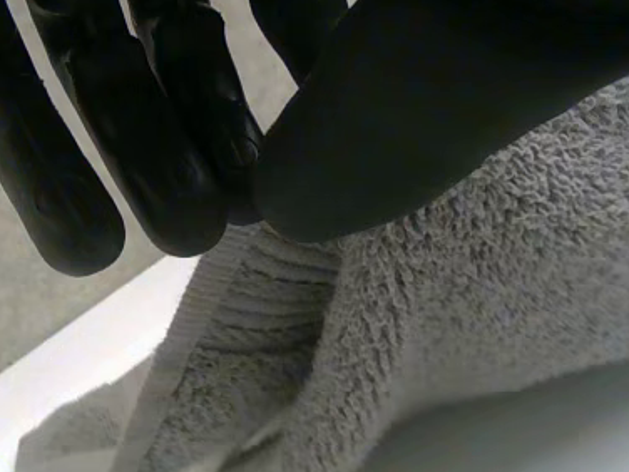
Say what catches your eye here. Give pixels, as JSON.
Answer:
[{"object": "towel", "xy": [526, 275]}]

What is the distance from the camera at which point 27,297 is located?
611 millimetres

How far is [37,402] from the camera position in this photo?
51.7 cm

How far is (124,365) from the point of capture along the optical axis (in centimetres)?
51.7

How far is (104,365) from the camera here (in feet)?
1.742
